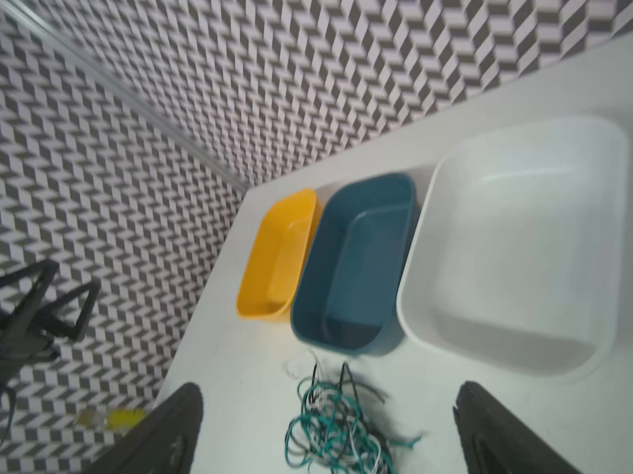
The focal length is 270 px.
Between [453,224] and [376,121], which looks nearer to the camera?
[453,224]

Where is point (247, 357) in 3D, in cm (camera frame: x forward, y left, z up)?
(52.2, 13.6, -22.6)

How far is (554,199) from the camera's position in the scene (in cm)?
28.0

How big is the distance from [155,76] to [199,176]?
0.916 ft

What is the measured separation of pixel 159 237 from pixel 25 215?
0.26m

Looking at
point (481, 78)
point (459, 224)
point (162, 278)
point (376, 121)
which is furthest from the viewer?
point (162, 278)

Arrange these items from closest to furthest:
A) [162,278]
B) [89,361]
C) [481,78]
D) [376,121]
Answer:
[481,78] < [376,121] < [89,361] < [162,278]

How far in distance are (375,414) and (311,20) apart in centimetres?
54.9

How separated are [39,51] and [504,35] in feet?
3.07

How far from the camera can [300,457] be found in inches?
13.81

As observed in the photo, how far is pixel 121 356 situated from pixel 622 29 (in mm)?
1079

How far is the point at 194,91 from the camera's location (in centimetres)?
64.9

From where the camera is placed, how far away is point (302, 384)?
41.0 cm

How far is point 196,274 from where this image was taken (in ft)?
2.72

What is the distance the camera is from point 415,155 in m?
0.48

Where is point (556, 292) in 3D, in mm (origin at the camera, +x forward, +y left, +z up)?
(242, -222, -49)

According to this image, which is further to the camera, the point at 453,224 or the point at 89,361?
the point at 89,361

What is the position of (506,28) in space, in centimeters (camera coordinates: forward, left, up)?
(36.5, -25.8, 26.7)

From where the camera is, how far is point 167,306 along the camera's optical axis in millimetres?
764

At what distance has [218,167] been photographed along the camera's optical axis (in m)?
0.88

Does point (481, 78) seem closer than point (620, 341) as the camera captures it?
No

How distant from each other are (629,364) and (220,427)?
21.87 inches

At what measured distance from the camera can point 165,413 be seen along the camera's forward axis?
75 millimetres
